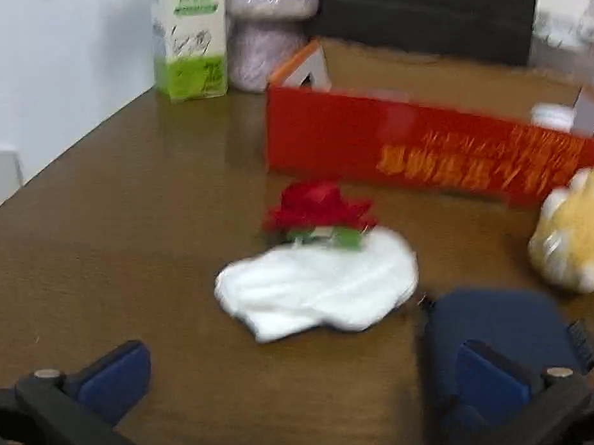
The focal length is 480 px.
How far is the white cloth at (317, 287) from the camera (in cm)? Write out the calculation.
Actual size: about 10.2 cm
Edge pixels: (222, 306), (417, 269)
Size in the image = sqrt((417 - 222)^2 + (306 - 269)^2) = 198 px
Distance = focal length * actual size / size in the image = 480 * 10.2 / 198 = 24.7 cm
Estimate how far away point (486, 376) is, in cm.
11.6
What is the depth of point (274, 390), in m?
0.19
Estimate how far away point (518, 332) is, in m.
0.19
